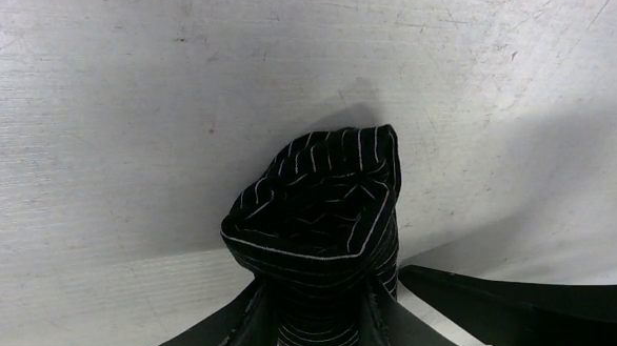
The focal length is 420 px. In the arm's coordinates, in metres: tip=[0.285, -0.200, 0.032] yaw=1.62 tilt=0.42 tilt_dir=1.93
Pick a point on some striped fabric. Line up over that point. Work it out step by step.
Striped fabric: at (312, 227)
Going straight down, the gripper lands at: (320, 275)
Offset right in the picture ≈ -0.002 m
Offset up in the picture ≈ 0.024 m
Picture right, in the arm's axes = (cos(yaw), sin(yaw)) = (cos(1.62), sin(1.62)) = (-0.049, 0.999)
Picture up, in the arm's axes = (-sin(yaw), cos(yaw)) = (-0.999, -0.049)
Move = offset right * picture right + offset up * picture up = -0.002 * (-0.049, 0.999) + 0.024 * (-0.999, -0.049) = (-0.024, -0.003) m
New position = tip + move = (0.285, -0.200) + (-0.024, -0.003) = (0.261, -0.203) m
Length of the move = sqrt((-0.024)^2 + (-0.003)^2) = 0.024 m
Already lined up (within 0.02 m)? 0.024 >= 0.02, so no
